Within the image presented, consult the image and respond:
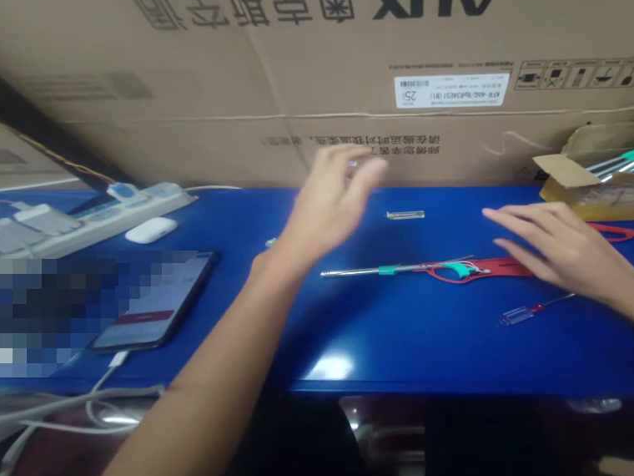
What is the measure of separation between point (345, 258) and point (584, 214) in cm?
36.0

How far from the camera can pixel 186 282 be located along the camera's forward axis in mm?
412

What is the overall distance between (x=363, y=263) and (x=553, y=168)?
319mm

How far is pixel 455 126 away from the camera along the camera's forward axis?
1.101 feet

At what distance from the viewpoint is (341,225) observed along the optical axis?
0.237 metres

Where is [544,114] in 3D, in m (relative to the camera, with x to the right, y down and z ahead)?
(0.305, -0.227, 0.276)

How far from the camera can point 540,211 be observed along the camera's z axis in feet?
0.630

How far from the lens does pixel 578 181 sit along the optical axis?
255 mm

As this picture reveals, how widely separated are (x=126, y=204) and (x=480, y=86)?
1.933ft

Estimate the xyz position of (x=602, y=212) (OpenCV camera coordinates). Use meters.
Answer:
(0.401, -0.044, 0.276)

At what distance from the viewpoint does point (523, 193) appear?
38.4cm

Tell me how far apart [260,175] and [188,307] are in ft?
0.987

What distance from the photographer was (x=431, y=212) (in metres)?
0.397

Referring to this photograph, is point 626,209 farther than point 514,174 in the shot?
No

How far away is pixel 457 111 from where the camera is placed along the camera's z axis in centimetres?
31.5

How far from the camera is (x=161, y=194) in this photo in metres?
0.571

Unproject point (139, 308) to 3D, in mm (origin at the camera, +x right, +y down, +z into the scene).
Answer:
(-190, 103, 406)

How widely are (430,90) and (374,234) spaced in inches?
10.68

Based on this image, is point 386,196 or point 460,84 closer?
point 460,84

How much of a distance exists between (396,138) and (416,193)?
0.126 metres
